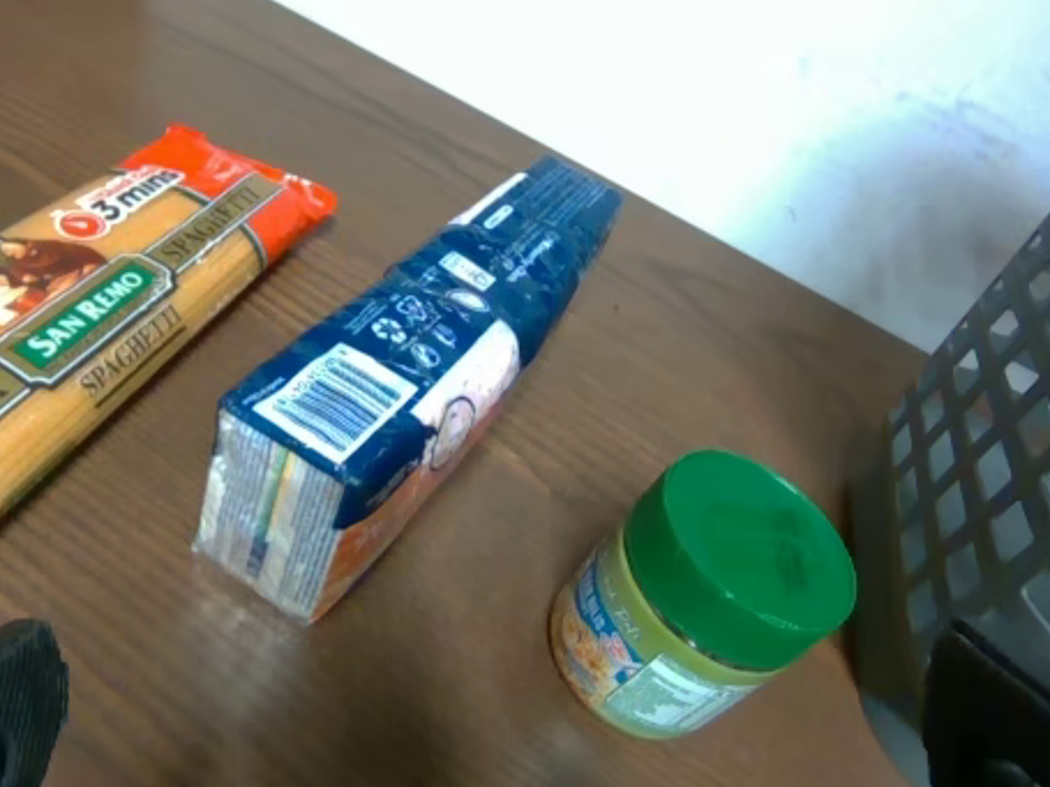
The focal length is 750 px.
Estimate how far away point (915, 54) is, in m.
0.46
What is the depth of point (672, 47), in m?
0.52
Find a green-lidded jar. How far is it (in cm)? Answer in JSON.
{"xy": [705, 596], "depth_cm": 21.3}
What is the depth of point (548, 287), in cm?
32.0
